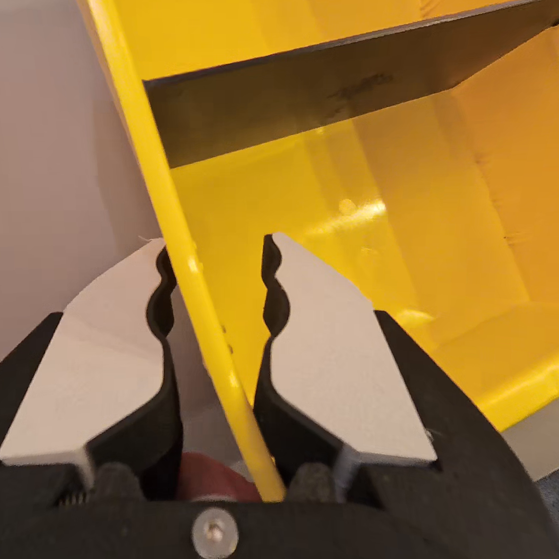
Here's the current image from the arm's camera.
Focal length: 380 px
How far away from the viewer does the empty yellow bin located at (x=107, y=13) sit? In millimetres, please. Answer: Approximately 90 mm.
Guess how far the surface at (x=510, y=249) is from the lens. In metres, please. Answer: Approximately 0.239 m.
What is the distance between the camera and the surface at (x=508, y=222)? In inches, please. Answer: Approximately 9.3 in.
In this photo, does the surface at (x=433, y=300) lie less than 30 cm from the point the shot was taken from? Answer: Yes.
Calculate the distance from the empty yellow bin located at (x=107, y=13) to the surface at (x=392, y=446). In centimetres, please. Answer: Approximately 11.7 cm.
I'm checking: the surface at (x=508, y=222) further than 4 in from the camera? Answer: Yes.
